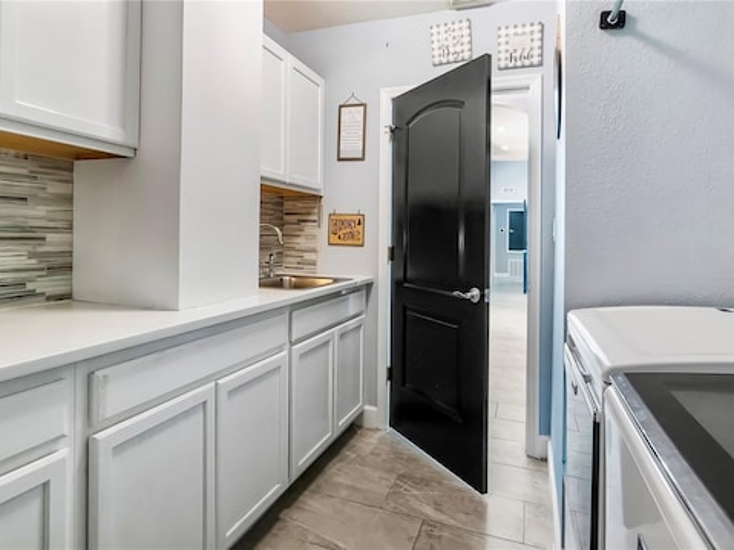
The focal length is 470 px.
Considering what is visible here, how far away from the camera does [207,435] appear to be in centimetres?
142

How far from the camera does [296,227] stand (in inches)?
122

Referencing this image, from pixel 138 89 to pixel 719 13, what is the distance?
183 centimetres

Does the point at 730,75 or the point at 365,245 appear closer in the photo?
the point at 730,75

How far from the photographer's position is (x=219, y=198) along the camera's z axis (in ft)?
5.60

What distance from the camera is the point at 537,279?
2.58 m

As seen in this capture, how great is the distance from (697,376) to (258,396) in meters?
1.34

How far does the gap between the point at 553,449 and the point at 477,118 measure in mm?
1527

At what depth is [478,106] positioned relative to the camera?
2141mm

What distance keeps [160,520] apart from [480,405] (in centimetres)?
142

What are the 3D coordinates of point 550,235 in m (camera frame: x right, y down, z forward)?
(0.97, -0.21, 2.53)

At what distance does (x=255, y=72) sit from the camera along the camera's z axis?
1922 millimetres

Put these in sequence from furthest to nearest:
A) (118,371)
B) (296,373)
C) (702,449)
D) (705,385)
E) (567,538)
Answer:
(296,373) → (567,538) → (118,371) → (705,385) → (702,449)

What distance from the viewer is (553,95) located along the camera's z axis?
246cm

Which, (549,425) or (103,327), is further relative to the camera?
(549,425)

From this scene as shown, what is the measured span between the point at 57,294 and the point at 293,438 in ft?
3.52

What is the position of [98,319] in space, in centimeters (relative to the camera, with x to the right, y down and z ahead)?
(-76, 13, 128)

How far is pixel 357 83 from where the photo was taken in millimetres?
2957

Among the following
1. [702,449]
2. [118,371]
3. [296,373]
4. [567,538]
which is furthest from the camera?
[296,373]

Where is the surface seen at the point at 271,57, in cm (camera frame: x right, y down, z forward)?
(-49, -112, 237)

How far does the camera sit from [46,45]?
47.7 inches

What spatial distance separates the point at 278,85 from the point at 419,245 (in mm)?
1141

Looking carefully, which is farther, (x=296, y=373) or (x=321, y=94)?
(x=321, y=94)
